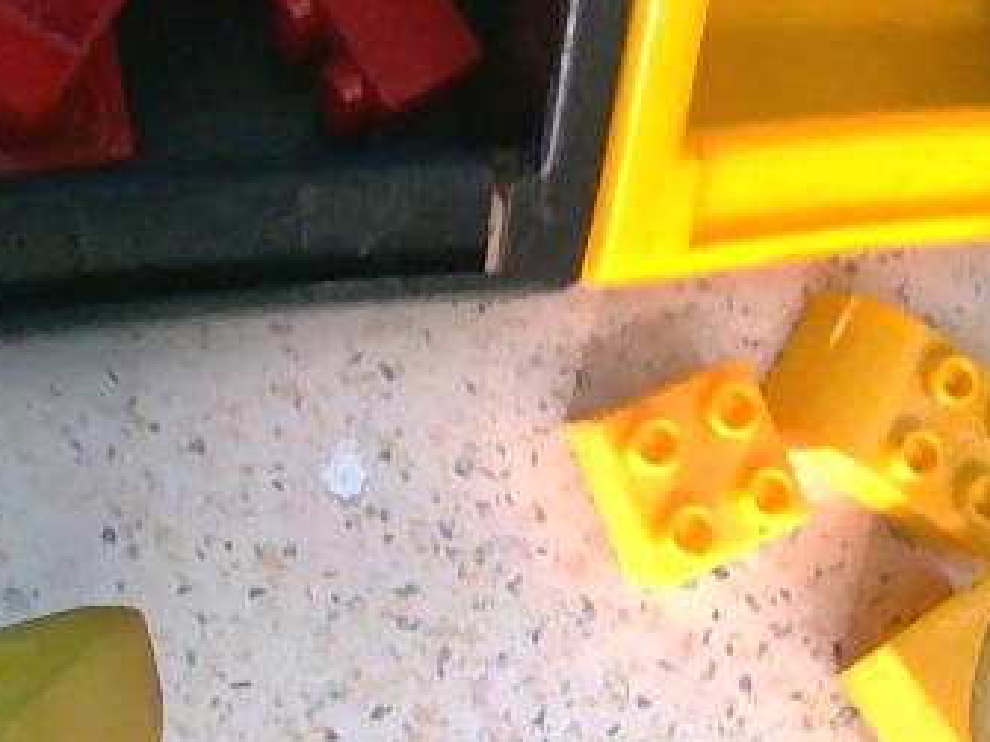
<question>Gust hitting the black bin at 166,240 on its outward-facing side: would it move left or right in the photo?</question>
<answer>Right.</answer>
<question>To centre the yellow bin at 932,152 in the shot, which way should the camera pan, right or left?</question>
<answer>Right.</answer>
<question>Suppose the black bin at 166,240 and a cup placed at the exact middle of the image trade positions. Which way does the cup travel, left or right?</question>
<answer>Left.</answer>
